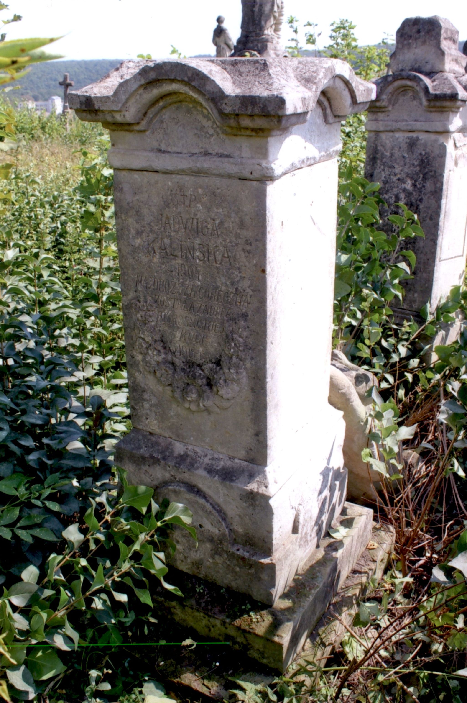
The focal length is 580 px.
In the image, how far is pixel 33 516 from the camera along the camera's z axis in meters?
1.97

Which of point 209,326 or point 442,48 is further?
point 442,48

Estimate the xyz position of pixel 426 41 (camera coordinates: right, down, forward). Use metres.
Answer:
(1.15, -1.85, 3.50)

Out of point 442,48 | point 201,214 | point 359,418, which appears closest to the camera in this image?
point 201,214

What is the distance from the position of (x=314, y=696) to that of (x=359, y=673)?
0.77 feet

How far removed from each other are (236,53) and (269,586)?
1.87 meters

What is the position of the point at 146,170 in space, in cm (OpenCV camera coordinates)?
(-28, -59, 190)

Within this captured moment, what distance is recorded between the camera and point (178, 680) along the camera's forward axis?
1986 millimetres

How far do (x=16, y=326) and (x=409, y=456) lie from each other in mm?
2026

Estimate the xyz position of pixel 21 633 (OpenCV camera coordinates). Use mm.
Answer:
(-648, 863, 1789)

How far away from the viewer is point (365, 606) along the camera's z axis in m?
1.87

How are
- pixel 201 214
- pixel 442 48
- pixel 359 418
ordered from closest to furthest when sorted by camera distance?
pixel 201 214, pixel 359 418, pixel 442 48

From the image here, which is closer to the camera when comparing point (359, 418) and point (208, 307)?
point (208, 307)

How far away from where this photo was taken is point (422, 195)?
3.68m

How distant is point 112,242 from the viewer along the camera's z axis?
3541 millimetres

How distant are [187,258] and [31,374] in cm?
97

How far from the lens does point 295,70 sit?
5.79 ft

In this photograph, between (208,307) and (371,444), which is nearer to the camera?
(208,307)

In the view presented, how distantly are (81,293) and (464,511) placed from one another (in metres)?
2.64

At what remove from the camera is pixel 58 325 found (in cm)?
298

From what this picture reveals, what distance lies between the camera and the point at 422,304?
3.85m

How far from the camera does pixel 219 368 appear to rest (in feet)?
6.51

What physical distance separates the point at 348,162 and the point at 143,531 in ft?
13.9
